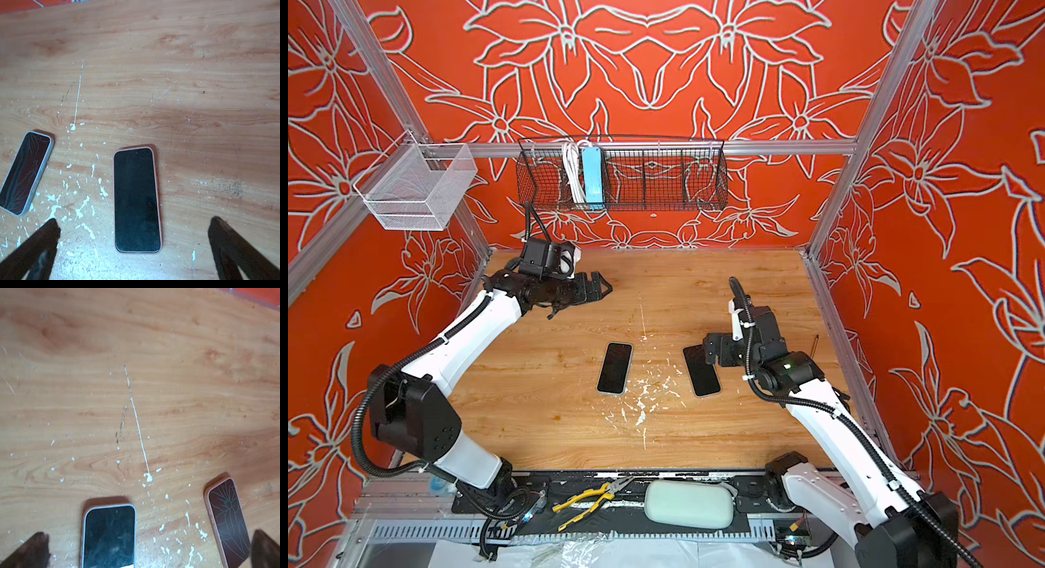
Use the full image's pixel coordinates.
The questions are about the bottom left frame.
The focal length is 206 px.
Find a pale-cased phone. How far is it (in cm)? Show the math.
Location: (108, 553)
Edge pixels: (81, 556), (134, 558)
Span in the image = √((134 − 81)² + (558 − 556)²) = 53 px
Actual span ≈ 7.4 cm
Depth = focal length × actual span ÷ span in the image = 206 × 7.4 ÷ 53 = 28.8 cm
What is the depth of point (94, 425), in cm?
29.6
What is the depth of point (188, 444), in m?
0.373
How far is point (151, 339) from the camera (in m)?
0.363
